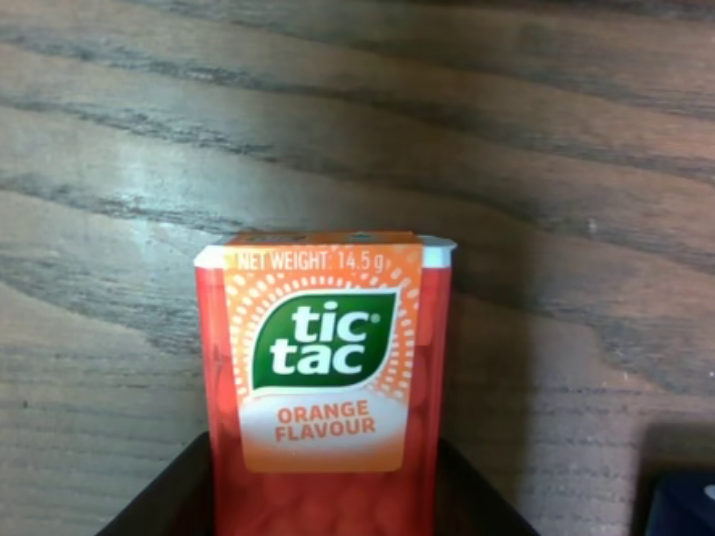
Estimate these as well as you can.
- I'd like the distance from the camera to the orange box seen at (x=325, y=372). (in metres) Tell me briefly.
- It's roughly 0.08 meters from the lens.
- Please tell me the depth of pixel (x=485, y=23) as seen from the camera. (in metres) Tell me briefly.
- 0.09 meters from the camera.
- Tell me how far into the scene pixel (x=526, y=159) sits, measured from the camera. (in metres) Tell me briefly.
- That's 0.09 meters.
